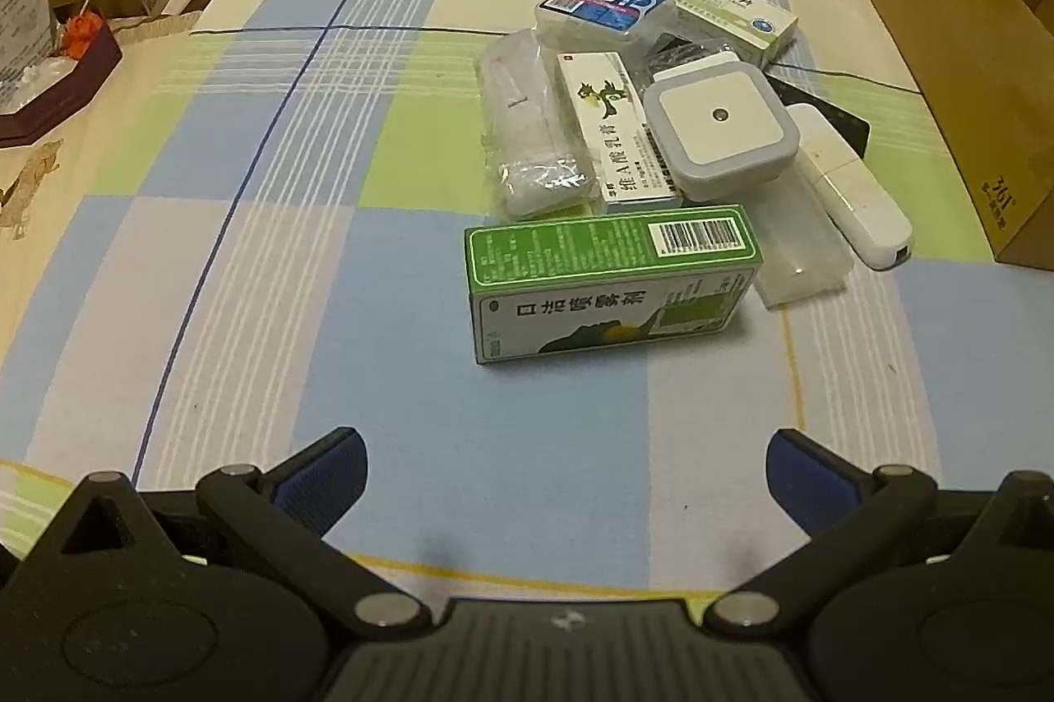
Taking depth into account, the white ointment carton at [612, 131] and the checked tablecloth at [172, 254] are 24.1cm apart.
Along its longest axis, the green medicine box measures 11.3cm.
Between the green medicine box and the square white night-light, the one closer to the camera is the green medicine box.
